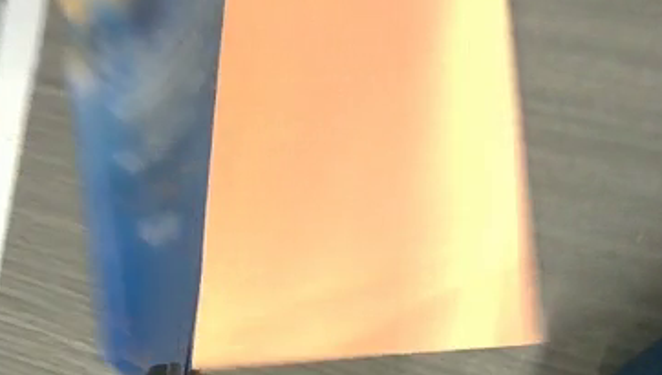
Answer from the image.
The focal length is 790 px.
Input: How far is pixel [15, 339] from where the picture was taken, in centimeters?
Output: Depth: 28.9 cm.
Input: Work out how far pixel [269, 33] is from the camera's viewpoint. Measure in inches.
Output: Maybe 10.2 in.
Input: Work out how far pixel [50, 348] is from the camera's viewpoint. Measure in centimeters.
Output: That's 28.7 cm.
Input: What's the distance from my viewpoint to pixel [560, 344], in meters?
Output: I'd say 0.262 m.
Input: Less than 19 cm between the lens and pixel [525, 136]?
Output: no
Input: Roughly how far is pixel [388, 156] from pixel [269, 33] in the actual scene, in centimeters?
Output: About 5.4 cm, straight-line.
